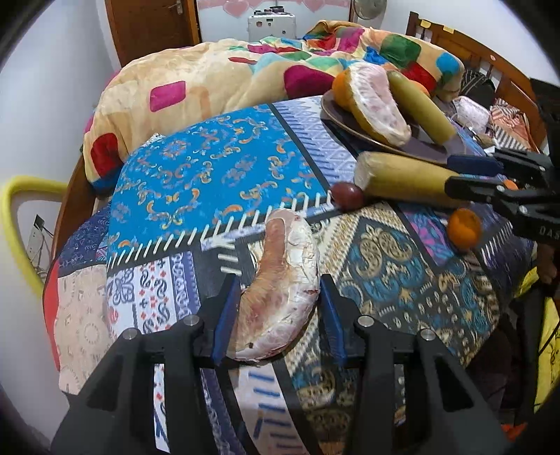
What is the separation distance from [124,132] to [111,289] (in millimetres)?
458

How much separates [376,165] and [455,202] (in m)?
0.088

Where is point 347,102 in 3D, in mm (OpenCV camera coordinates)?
(77, -144, 213)

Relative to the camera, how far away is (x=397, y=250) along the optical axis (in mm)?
140

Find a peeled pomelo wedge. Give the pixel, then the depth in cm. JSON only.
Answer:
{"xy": [280, 291], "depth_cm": 10.6}

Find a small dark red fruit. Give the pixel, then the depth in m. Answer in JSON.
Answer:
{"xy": [347, 195], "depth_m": 0.154}

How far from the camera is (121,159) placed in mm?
416

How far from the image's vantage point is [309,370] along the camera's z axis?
0.100 meters

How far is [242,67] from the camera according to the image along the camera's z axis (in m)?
0.422

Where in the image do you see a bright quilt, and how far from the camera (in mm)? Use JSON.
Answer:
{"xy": [217, 77], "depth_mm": 394}

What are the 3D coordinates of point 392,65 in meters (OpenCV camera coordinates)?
(0.367, -0.525, 0.486)

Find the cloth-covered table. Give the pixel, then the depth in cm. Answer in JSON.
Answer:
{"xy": [210, 168], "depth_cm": 19.5}

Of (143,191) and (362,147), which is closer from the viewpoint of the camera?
(143,191)

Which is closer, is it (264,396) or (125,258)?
(264,396)

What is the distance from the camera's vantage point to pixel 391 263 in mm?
134

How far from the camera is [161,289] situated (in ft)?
0.425

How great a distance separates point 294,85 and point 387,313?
43.9 centimetres

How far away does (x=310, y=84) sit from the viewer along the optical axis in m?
0.381

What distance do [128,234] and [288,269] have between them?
14.8 cm

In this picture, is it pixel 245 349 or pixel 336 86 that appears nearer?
pixel 245 349

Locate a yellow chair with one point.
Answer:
(7, 213)

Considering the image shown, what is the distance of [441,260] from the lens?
131mm
